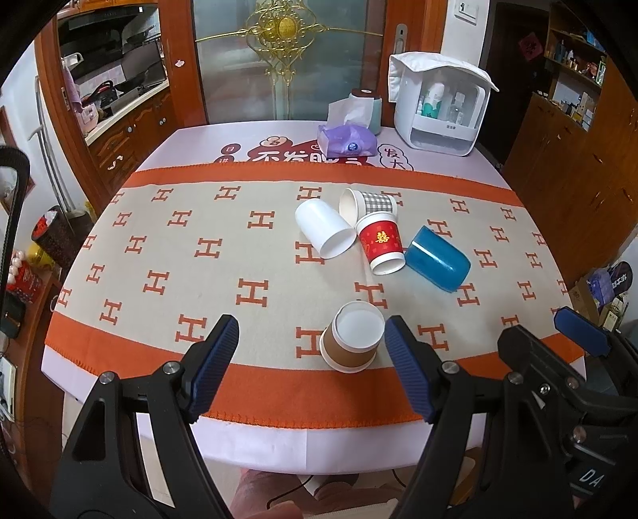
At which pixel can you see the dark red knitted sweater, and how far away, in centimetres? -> I'd need a view that shows the dark red knitted sweater, and this one doesn't.
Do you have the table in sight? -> Yes
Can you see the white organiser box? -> Yes
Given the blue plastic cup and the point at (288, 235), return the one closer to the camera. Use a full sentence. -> The nearer to the camera, of the blue plastic cup and the point at (288, 235), is the blue plastic cup.
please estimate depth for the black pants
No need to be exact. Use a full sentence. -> I can't find the black pants in this picture.
